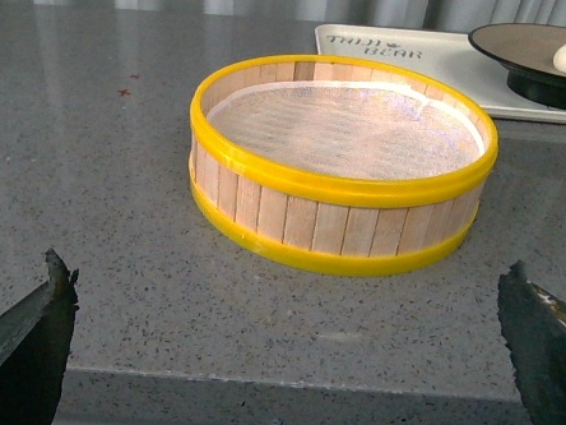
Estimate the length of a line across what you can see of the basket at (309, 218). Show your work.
Real span ≈ 18.8 cm
Edges: (191, 152), (484, 179)
Apparent span = √((484 − 191)² + (179 − 152)²) = 294 px
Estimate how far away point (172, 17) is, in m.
0.800
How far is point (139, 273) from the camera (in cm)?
30.8
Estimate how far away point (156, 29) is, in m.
0.739
